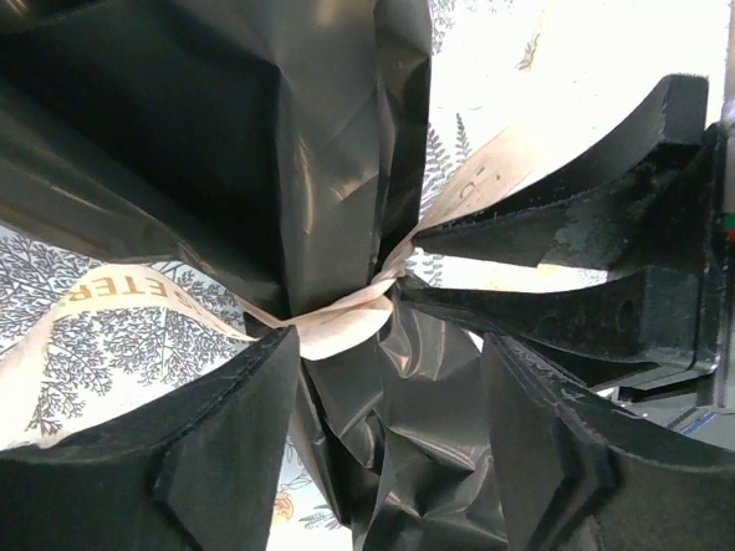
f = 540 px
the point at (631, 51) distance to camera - 31 centimeters
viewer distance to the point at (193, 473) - 8 centimeters
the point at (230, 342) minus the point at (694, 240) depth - 14 centimeters
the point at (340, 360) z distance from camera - 20 centimeters
